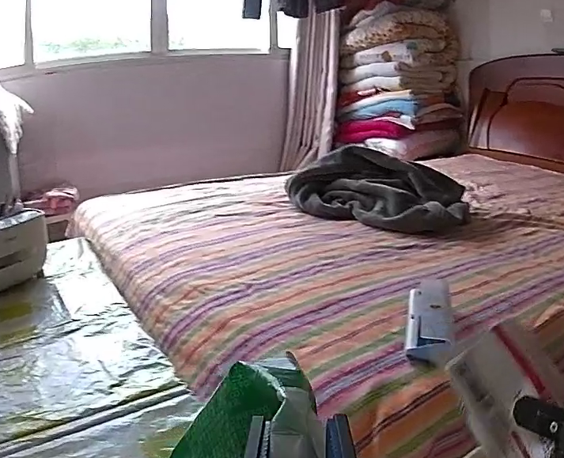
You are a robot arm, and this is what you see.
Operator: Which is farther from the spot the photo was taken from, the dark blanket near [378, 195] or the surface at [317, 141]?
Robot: The surface at [317, 141]
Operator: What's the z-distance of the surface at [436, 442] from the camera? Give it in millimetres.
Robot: 414 mm
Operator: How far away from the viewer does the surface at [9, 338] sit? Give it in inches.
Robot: 23.1 in
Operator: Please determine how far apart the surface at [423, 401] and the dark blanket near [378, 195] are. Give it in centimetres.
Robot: 68.9 cm
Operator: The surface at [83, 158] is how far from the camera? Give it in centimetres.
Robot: 257.7 cm
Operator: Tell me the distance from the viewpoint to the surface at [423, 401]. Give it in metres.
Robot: 0.426 m
